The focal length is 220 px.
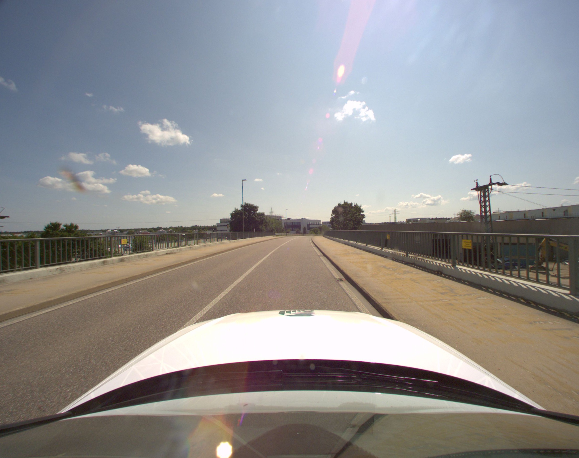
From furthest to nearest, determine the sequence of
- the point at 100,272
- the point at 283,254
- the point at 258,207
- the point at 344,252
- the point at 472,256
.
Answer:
the point at 258,207 > the point at 283,254 > the point at 344,252 > the point at 100,272 > the point at 472,256

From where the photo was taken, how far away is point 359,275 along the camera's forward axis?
20.9 ft

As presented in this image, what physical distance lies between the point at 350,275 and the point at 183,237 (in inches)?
481

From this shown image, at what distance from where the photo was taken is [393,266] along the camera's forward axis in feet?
24.0

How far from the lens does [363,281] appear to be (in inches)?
220

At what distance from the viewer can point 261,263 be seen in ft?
32.0

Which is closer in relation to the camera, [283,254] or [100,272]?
[100,272]

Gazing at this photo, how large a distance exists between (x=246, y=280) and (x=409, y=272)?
4.79 meters

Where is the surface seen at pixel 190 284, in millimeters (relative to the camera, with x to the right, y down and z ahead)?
(-2815, 1520, 5899)

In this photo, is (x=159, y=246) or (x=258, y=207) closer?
(x=159, y=246)

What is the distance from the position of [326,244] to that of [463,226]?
190 ft

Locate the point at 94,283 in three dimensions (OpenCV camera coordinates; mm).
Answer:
(-5151, 1432, 5614)

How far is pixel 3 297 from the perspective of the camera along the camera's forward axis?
4.44 metres

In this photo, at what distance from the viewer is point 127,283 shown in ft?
20.2

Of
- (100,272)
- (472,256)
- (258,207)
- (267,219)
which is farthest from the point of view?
(267,219)

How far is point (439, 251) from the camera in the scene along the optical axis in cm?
644

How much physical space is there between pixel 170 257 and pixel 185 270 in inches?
139

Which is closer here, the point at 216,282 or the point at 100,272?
the point at 216,282

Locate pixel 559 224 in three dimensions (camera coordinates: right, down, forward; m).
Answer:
(60.78, -0.73, 49.56)

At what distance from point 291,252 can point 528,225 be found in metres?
67.9

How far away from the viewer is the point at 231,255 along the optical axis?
41.6 ft

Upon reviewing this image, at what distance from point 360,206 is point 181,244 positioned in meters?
44.7

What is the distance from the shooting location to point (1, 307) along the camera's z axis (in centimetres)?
388
